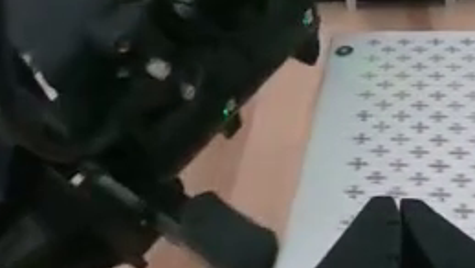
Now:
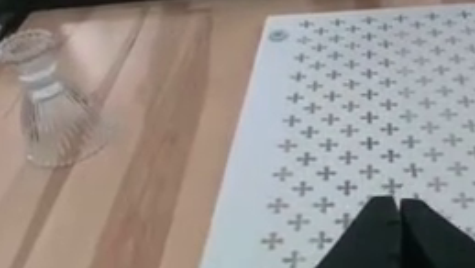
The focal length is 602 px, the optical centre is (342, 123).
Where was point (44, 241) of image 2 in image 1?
hidden
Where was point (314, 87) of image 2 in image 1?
[381, 105]
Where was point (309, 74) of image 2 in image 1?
[377, 92]
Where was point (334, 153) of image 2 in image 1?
[404, 173]
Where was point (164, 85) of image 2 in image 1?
hidden
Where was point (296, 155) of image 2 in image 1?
[366, 172]
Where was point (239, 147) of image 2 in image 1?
[309, 161]
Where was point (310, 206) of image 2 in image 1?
hidden
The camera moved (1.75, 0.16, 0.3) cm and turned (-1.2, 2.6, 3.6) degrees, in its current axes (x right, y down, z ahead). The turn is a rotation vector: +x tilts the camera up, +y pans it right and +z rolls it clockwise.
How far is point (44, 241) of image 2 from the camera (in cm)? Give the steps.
Match in image 1: hidden, so can't triangulate
Estimated depth ≈ 39.1 cm
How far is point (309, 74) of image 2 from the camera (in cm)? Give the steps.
Match in image 1: (377, 92)
Lens distortion: small
With the camera's turn undone = (377, 92) rotated by (1.2, -2.6, -3.6) degrees = (347, 78)
Shift in x = 347 − 309 = 38 px
Pixels from centre = 347 − 342 = 5 px
Depth = (focal length × move right − pixels from centre × move ahead) ÷ shift = (602 × 1.75 − 5 × 0.3) ÷ 38 = (1053.5 − 1.5) ÷ 38 = 1052 ÷ 38 = 27.7 cm
